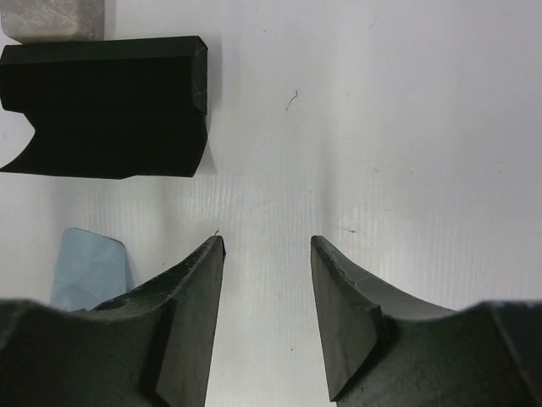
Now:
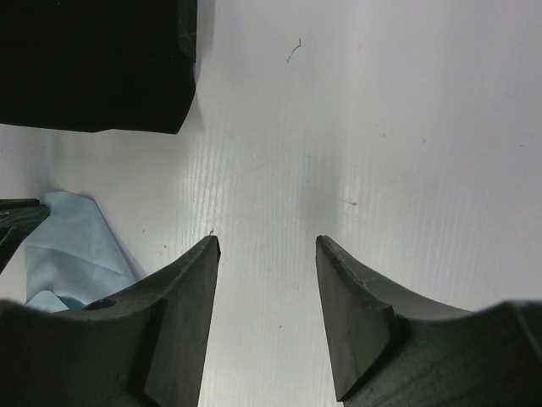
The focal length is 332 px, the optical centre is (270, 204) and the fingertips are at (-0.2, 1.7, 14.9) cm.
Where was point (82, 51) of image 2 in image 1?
[110, 111]
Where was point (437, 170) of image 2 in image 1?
[426, 198]
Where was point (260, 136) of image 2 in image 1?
[265, 175]
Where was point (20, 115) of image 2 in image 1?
[57, 169]
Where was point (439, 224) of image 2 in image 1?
[432, 246]
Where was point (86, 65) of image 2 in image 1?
[113, 123]
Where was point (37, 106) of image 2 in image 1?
[71, 160]
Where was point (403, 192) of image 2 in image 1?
[397, 219]
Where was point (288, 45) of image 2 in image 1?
[286, 96]
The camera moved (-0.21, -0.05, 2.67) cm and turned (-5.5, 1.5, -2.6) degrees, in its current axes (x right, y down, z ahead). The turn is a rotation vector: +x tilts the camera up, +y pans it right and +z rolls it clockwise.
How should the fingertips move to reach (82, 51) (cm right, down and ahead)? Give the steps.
Match in image 1: (110, 111)
Lens distortion: small
Corrected for the turn = (110, 111) rotated by (5.5, -1.5, 2.6) degrees = (99, 66)
Shift in x = 99 - 82 = 17 px
Pixels from centre = 99 - 270 = -171 px
Depth = (focal length * move right - pixels from centre * move ahead) / shift = (332 * (-0.21) - (-171) * 2.67) / 17 = (-69.72 - (-456.57)) / 17 = 386.85 / 17 = 22.8 cm
Right of the camera ≈ -13.1 cm
Down from the camera ≈ -10.7 cm
From the fingertips = (right, down, depth) - fingertips = (-13.1, -10.7, 22.8) - (-0.2, 1.7, 14.9) = (-12.9, -12.4, 7.9) cm
Would the fingertips close on that exact spot? no
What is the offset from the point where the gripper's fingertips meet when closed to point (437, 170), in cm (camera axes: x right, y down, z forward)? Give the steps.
Match in image 1: (426, 198)
Lens distortion: small
Corrected for the turn = (426, 198) rotated by (5.5, -1.5, 2.6) degrees = (417, 173)
Shift in x = 417 - 437 = -20 px
Pixels from centre = 417 - 270 = 147 px
Depth = (focal length * move right - pixels from centre * move ahead) / shift = (332 * (-0.21) - 147 * 2.67) / (-20) = (-69.72 - 392.49) / (-20) = -462.21 / (-20) = 23.1 cm
Right of the camera = (x - centre x) * depth / focal length = (437 - 270) * 23.1 / 332 = 11.6 cm
Down from the camera = (y - centre y) * depth / focal length = (170 - 204) * 23.1 / 332 = -2.4 cm
From the fingertips = (right, down, depth) - fingertips = (11.6, -2.4, 23.1) - (-0.2, 1.7, 14.9) = (11.8, -4.1, 8.2) cm
Would the fingertips close on that exact spot? no
